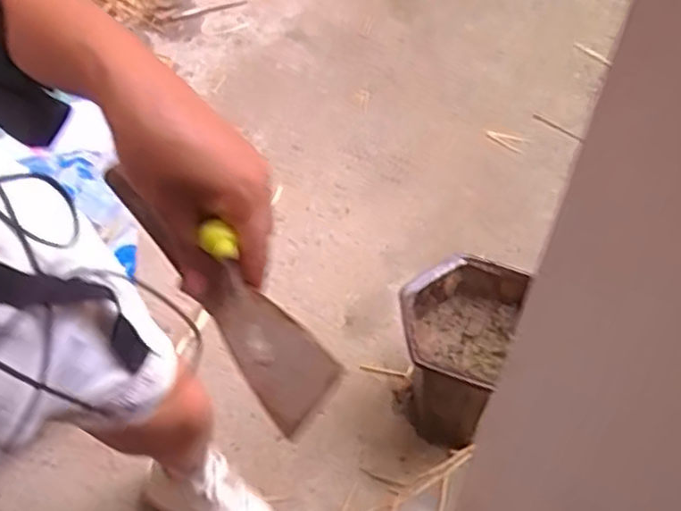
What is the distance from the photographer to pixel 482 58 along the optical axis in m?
1.979

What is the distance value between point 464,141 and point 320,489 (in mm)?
919

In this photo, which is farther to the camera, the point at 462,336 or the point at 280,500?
the point at 280,500

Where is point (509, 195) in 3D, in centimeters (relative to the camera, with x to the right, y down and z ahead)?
(40.8, -14.6, 160.8)

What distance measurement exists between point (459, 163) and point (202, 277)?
4.482ft

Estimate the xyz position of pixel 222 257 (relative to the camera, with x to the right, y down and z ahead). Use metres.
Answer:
(-0.059, 0.001, 0.337)

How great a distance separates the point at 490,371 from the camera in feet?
3.420

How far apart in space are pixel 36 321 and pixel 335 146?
1.267 m

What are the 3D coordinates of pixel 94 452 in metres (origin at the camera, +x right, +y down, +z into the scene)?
(-0.457, 0.366, 1.255)

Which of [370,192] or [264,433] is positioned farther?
[370,192]

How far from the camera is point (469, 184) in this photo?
1.627 metres

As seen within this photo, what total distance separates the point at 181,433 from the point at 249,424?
21.90 inches

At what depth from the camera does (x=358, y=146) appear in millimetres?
1731

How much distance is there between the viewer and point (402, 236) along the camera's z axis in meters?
1.543

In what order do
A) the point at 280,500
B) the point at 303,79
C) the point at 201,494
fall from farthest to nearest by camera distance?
1. the point at 303,79
2. the point at 280,500
3. the point at 201,494

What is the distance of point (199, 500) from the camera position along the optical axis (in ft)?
3.526

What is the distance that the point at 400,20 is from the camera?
1988 millimetres

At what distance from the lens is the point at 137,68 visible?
0.338m

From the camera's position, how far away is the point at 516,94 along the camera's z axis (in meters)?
1.839

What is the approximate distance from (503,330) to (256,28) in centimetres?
135.6

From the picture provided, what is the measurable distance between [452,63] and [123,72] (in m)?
1.802

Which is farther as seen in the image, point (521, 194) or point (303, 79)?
point (303, 79)

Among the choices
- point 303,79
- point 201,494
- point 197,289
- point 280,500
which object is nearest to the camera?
point 197,289
